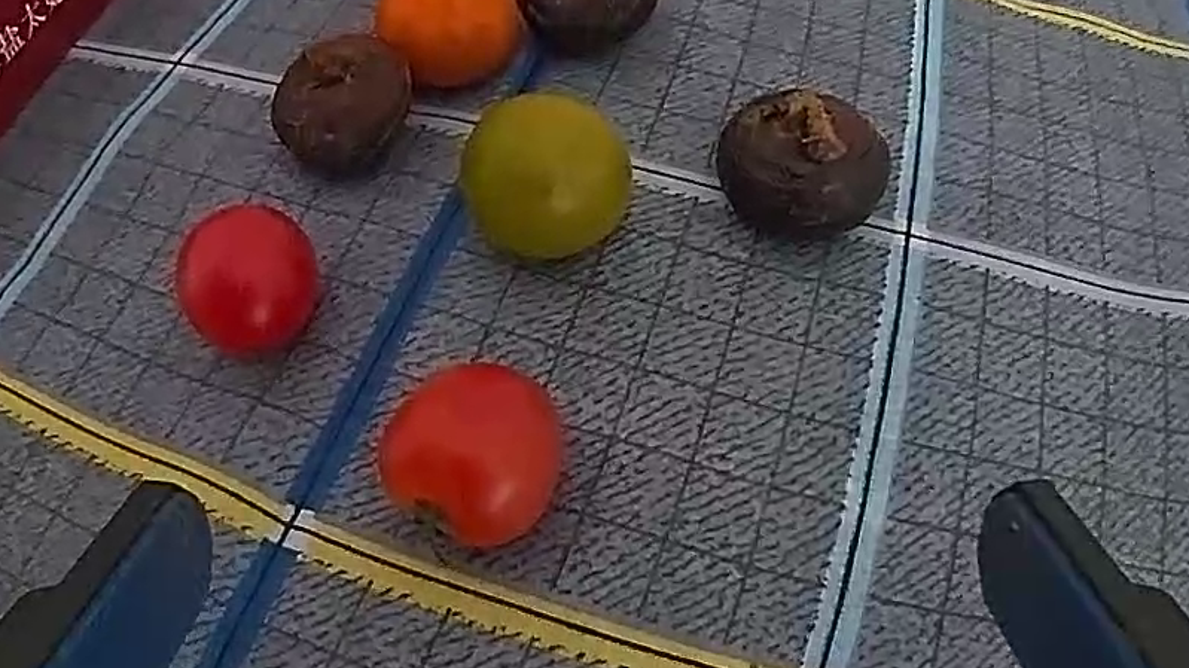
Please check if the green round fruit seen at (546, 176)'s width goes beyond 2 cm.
Yes.
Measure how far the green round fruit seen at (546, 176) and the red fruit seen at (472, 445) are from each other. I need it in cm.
5.9 cm.
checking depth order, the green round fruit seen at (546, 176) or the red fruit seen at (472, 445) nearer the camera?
The red fruit.
